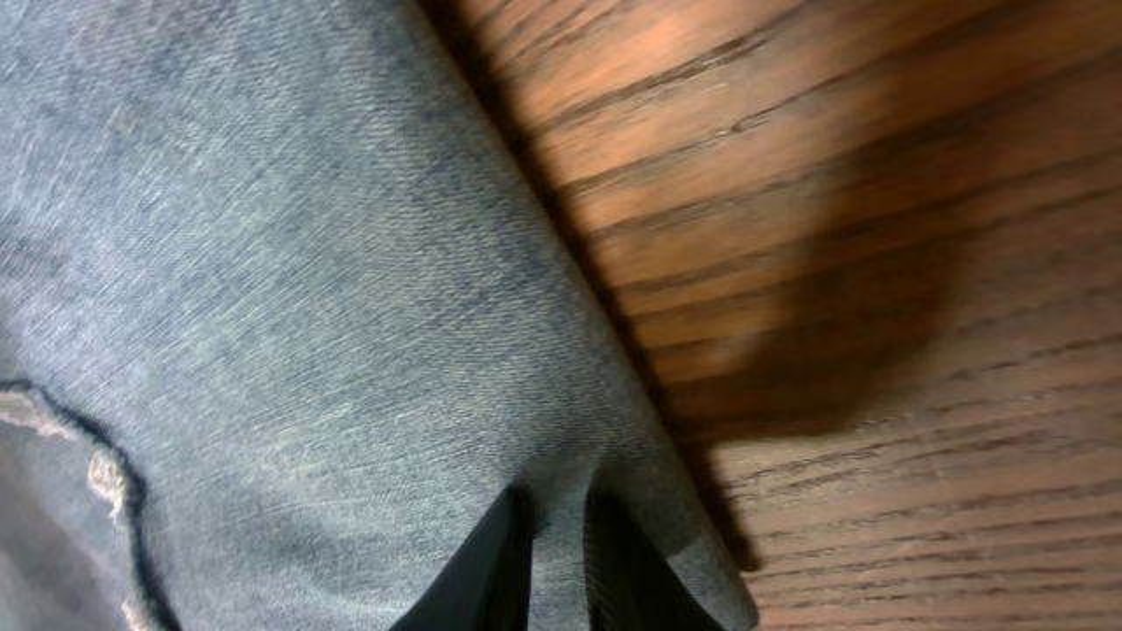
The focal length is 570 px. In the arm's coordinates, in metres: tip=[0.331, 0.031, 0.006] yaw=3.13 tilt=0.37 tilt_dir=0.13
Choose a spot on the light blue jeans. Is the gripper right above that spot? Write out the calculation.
Light blue jeans: at (309, 351)
Spot straight below the gripper: (556, 517)
Offset right in the picture: about -0.049 m
Offset up in the picture: about 0.020 m
Picture right, in the arm's axes = (cos(yaw), sin(yaw)) = (cos(3.13), sin(3.13)) = (-1.000, 0.012)
Picture up, in the arm's axes = (-sin(yaw), cos(yaw)) = (-0.012, -1.000)
Move = offset right * picture right + offset up * picture up = -0.049 * (-1.000, 0.012) + 0.020 * (-0.012, -1.000) = (0.049, -0.021) m
New position = tip + move = (0.331, 0.031) + (0.049, -0.021) = (0.380, 0.010) m
Distance to move = sqrt(0.049^2 + (-0.021)^2) = 0.053 m
Lined up (within 0.02 m)? 0.053 >= 0.02, so no
